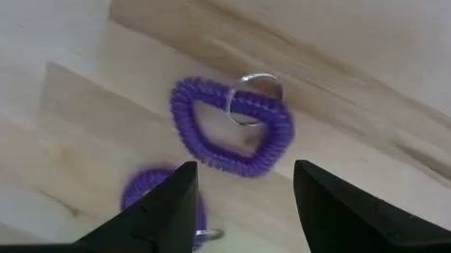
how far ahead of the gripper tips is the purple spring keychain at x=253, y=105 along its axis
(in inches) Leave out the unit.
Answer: 0.9
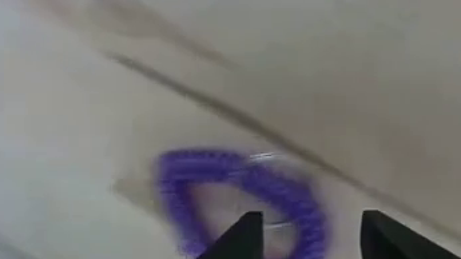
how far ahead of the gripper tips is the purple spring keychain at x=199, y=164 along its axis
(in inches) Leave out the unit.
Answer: 1.0
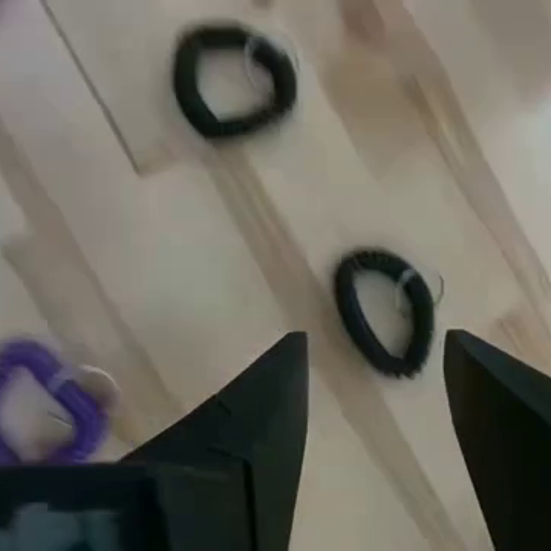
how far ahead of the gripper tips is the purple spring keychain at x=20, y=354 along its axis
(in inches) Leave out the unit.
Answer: 2.6
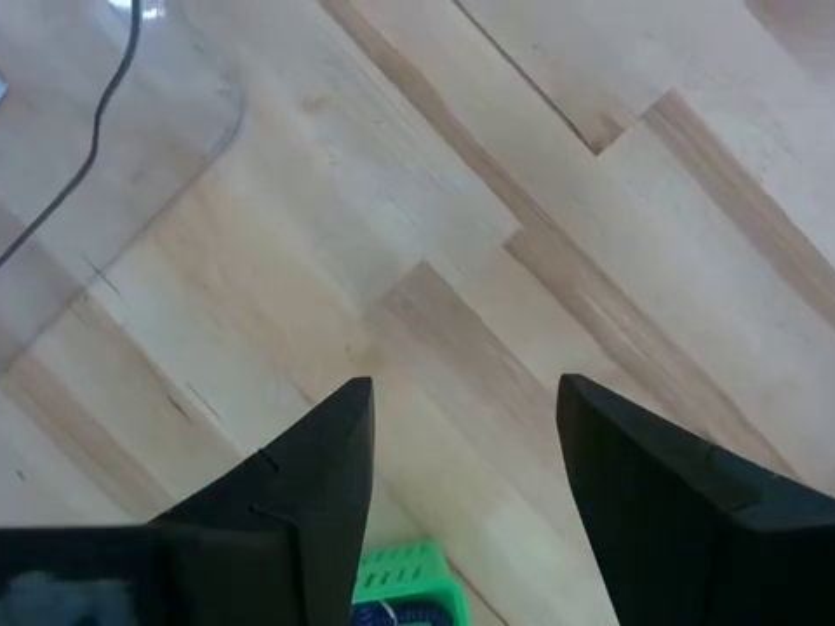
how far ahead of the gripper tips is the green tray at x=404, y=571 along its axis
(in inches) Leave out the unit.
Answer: 3.8
